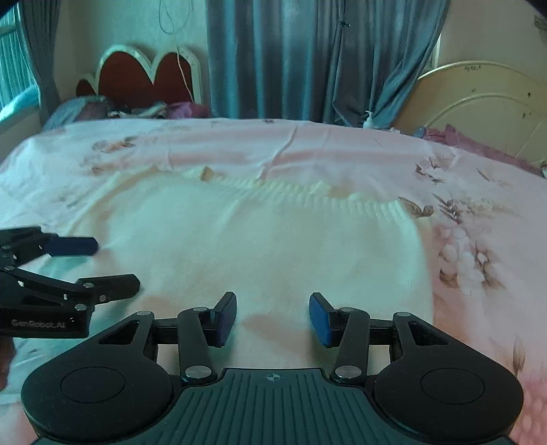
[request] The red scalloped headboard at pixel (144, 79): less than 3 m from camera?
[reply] Yes.
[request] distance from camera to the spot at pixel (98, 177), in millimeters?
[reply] 343 mm from the camera.
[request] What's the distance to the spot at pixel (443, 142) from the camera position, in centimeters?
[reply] About 118 cm.
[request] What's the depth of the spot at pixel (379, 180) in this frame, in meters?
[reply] The depth is 0.32 m.
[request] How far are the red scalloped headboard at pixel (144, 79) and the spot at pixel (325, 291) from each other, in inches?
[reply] Around 80 in, point to point.
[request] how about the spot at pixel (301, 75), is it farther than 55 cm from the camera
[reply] Yes.
